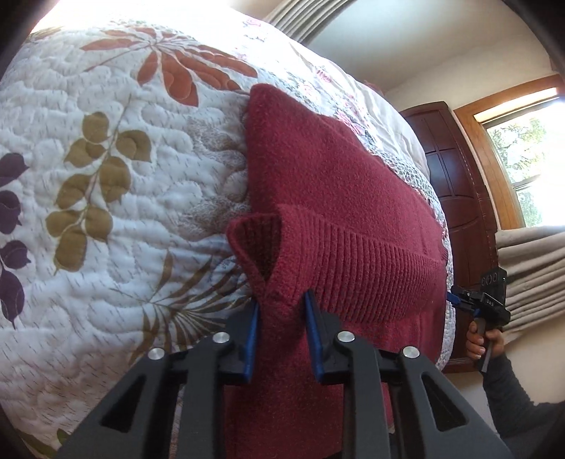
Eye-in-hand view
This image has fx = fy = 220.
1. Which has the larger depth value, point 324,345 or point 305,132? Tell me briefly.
Looks like point 305,132.
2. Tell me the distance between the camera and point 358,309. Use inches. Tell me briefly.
Maybe 6.1 in.
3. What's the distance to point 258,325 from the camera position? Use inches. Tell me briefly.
3.7 in, roughly.
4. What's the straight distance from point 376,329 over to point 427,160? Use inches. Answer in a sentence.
It comes to 56.1 in.
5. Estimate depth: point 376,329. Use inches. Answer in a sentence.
The camera is 6.5 in from point 376,329.
